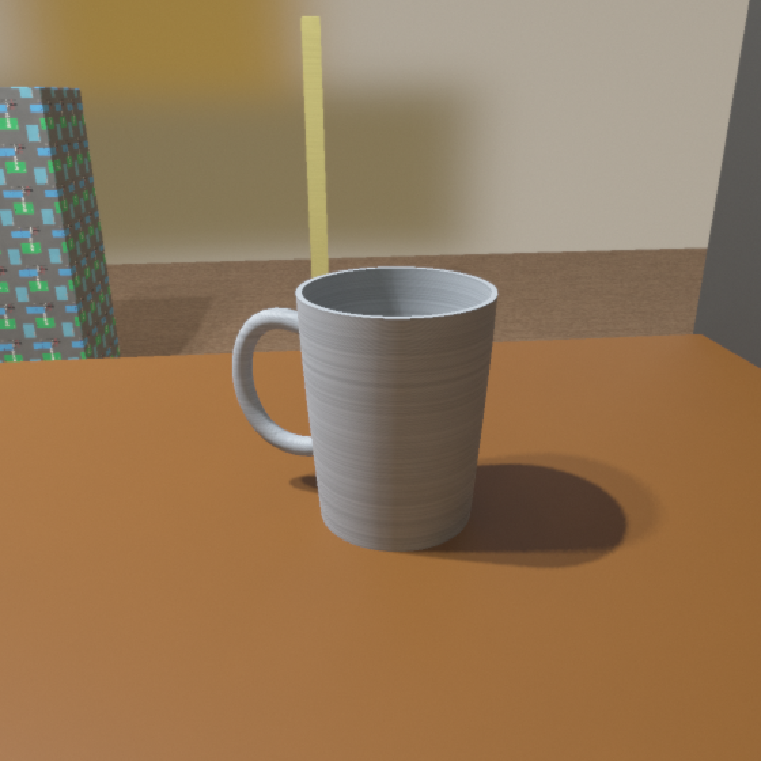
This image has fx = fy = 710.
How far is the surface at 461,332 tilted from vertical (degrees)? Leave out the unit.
2
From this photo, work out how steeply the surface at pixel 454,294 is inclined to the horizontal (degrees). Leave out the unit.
88
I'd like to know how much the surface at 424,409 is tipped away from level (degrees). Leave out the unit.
86
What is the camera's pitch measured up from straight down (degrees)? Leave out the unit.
68
